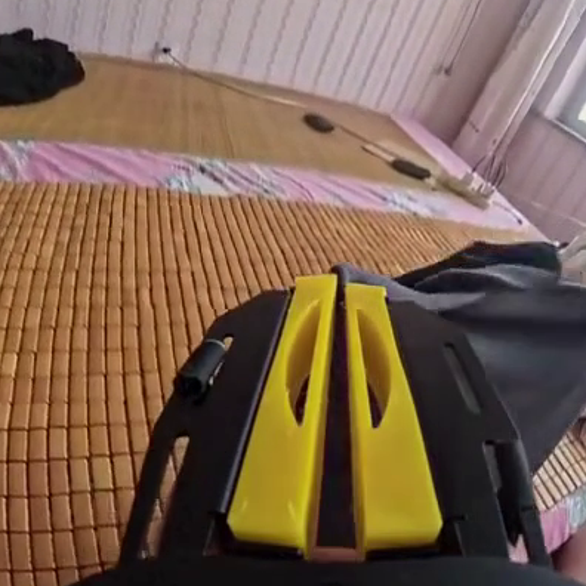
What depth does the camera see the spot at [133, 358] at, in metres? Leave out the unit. 0.50
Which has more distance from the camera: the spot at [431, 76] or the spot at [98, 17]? spot at [431, 76]
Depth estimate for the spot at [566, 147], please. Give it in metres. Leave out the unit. 1.74
